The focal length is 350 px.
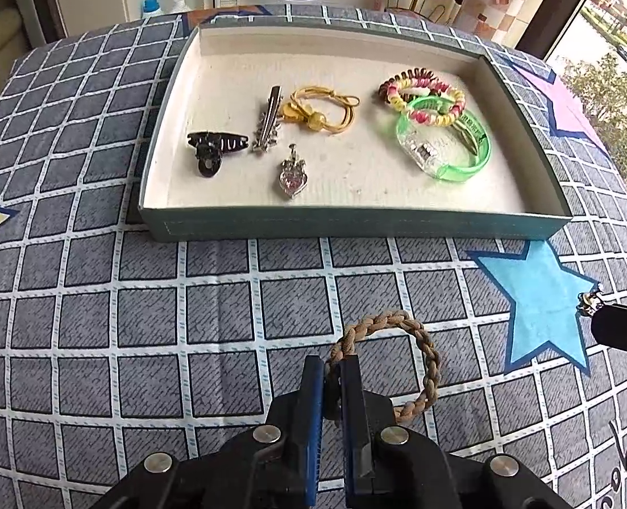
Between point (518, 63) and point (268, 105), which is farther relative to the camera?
point (518, 63)

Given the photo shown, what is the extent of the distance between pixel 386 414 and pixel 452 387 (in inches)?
4.66

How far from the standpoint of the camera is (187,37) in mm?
305

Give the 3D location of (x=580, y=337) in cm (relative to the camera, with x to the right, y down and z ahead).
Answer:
(20.2, 6.1, 20.5)

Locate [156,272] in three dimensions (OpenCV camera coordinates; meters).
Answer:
(-0.093, 0.010, 0.193)

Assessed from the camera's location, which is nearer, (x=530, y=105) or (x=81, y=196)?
(x=81, y=196)

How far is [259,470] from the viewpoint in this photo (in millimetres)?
65

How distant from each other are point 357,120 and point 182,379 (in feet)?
0.721

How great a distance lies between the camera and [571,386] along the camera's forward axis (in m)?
0.187

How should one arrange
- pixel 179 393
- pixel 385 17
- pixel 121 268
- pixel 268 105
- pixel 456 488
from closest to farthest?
pixel 456 488
pixel 179 393
pixel 121 268
pixel 268 105
pixel 385 17

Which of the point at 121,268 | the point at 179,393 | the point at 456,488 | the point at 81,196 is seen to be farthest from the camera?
the point at 81,196

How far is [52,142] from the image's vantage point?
22.9 cm

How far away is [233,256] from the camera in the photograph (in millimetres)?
203

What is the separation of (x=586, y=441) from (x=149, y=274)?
12.56 inches

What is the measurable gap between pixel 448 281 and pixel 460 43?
0.345m

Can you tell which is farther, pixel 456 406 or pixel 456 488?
pixel 456 406

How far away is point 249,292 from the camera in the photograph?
0.636ft

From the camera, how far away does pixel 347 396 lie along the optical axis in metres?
0.092

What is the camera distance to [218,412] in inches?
6.44

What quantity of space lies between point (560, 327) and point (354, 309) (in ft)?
0.521

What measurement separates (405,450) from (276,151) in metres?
0.210

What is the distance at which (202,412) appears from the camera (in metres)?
0.162

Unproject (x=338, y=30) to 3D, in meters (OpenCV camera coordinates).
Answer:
(0.020, -0.211, 0.281)
